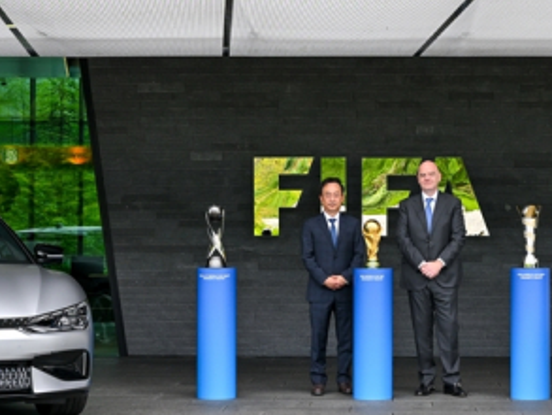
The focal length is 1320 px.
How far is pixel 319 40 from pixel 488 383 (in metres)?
3.56

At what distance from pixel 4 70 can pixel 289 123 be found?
3.40 meters

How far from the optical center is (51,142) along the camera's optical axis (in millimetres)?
15675

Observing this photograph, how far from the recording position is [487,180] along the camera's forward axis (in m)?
15.2

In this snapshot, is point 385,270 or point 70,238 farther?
point 70,238

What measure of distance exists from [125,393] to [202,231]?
407 cm

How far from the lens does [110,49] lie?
12.8 m

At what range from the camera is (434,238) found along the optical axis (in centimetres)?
1109

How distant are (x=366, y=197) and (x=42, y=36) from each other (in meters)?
4.68

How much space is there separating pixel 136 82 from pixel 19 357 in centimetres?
711

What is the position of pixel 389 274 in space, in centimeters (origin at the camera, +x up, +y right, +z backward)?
(-56, 95, -1102)

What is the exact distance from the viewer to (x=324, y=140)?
50.3 ft

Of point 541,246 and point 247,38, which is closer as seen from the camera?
point 247,38

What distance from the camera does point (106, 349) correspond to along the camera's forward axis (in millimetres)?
15541

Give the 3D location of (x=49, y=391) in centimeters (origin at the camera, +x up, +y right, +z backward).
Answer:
(-126, -155, -915)

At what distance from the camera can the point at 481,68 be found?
50.2ft

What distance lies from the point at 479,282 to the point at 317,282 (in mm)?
4180

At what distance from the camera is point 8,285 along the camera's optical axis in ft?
30.3

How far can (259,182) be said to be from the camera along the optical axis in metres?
15.3

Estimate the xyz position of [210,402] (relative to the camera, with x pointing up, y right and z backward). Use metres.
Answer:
(-1.61, -0.54, -10.90)

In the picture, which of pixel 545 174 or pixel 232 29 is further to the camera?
pixel 545 174
